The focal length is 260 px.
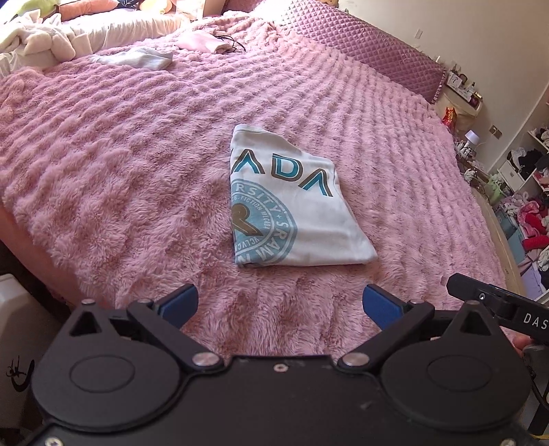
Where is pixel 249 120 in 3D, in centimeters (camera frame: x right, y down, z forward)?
(-8.5, -27.9, 64.6)

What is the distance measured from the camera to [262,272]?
15.15 inches

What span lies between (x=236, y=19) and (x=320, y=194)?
1.664 m

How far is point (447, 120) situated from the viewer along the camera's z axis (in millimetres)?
1675

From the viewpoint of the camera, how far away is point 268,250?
0.386 m

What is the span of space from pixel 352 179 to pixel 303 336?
0.421 m

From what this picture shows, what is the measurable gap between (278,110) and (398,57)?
5.399ft

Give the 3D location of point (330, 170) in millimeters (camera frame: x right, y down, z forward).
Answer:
(112, -124, 570)

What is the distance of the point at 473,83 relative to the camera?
1651 mm

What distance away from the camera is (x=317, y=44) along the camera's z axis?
1604 millimetres

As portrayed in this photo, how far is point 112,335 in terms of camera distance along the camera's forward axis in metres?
0.063

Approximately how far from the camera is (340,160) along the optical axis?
2.219 feet

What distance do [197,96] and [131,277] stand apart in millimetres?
575

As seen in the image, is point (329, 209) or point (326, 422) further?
point (329, 209)

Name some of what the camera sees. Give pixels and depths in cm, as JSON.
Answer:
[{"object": "white T-shirt", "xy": [295, 202], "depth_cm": 48.0}, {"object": "pink garment", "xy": [202, 43], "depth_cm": 103.0}, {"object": "striped white garment", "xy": [137, 60], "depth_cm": 69.0}, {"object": "pink fluffy blanket", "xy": [120, 178], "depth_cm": 38.2}]

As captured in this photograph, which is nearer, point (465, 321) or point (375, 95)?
point (465, 321)

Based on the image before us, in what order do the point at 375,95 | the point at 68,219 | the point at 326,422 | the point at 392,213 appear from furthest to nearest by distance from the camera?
the point at 375,95 > the point at 392,213 > the point at 68,219 > the point at 326,422

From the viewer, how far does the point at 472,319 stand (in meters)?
0.073
